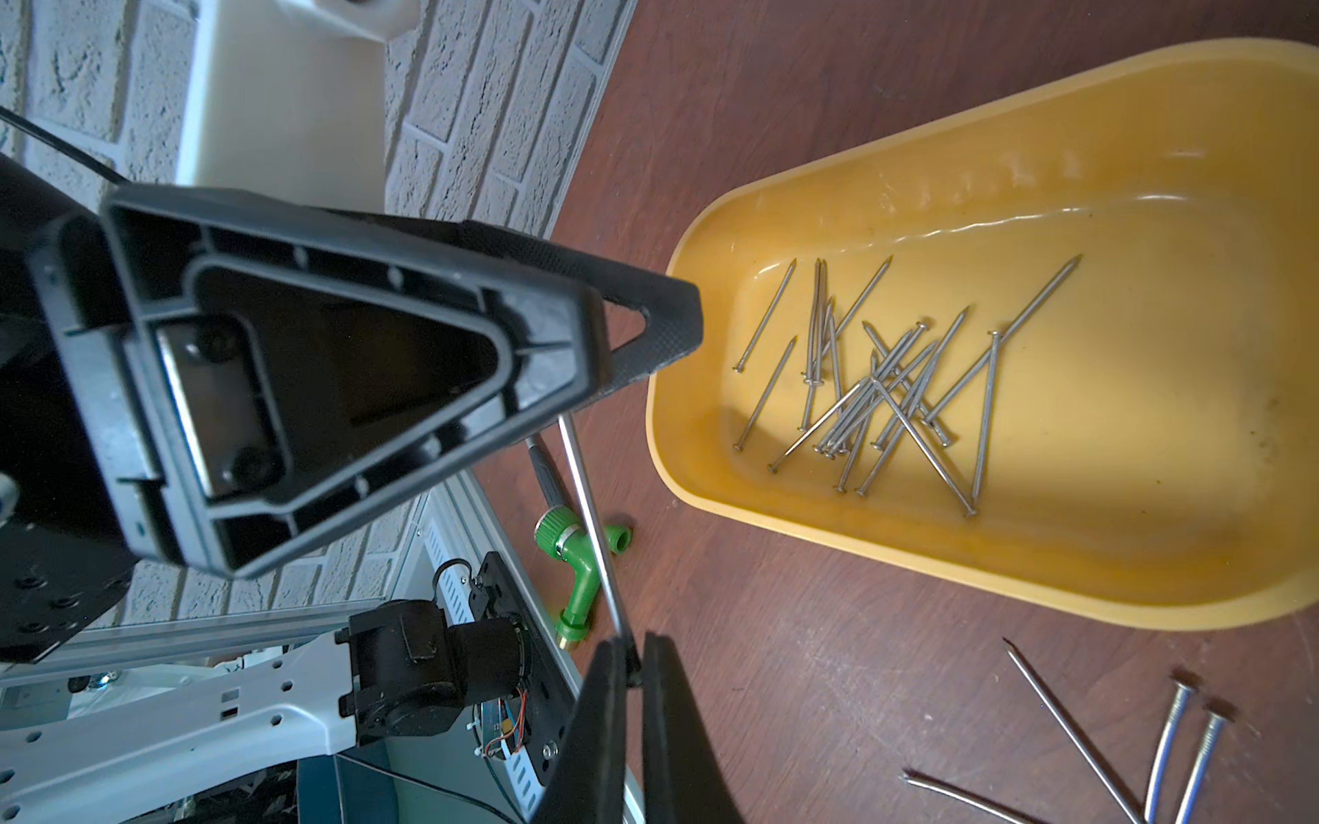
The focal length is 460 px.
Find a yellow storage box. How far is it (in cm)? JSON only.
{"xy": [1112, 542], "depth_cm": 17.8}
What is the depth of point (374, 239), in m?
0.08
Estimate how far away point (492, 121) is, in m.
0.53
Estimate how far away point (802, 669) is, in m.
0.26
